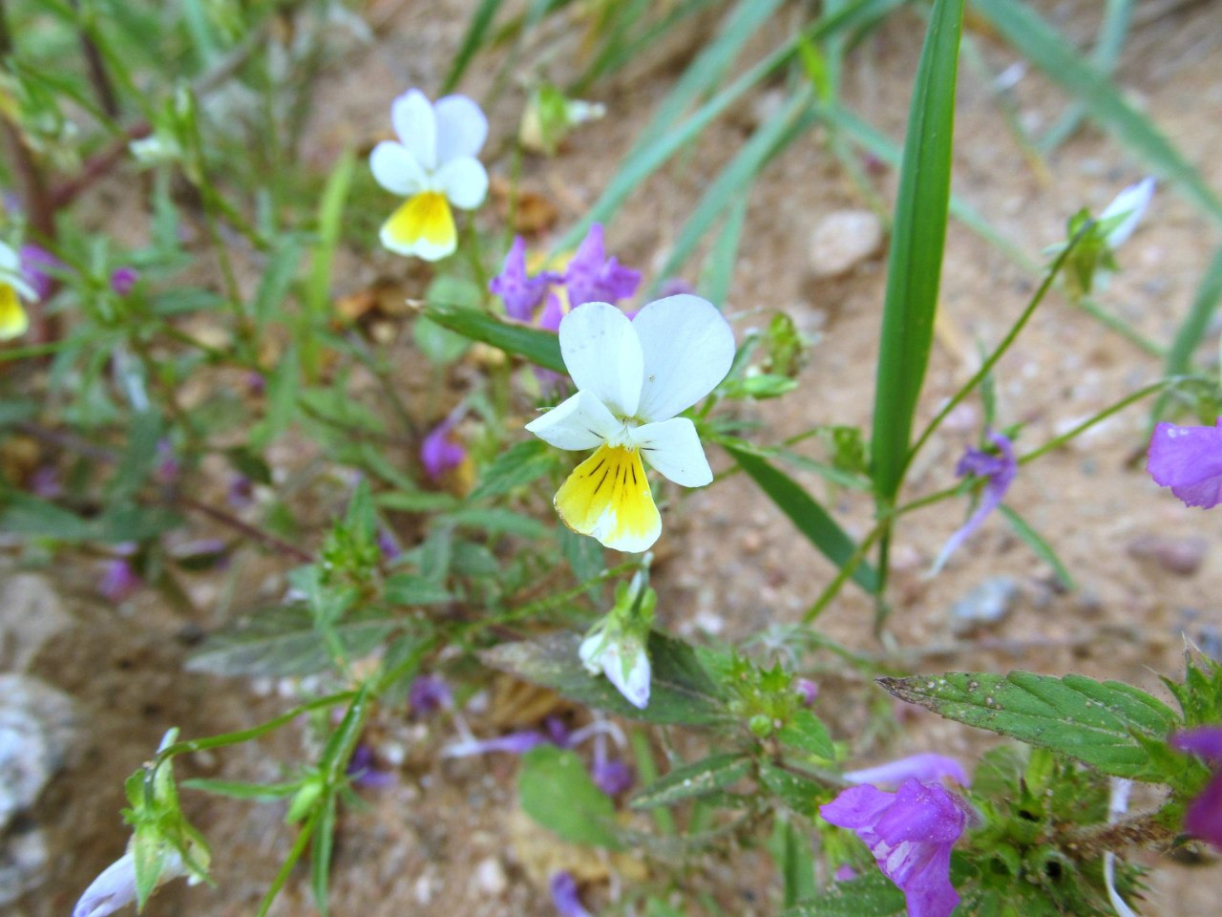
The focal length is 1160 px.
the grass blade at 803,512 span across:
4 millimetres.
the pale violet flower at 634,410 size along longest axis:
19 millimetres.
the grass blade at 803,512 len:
23 millimetres.
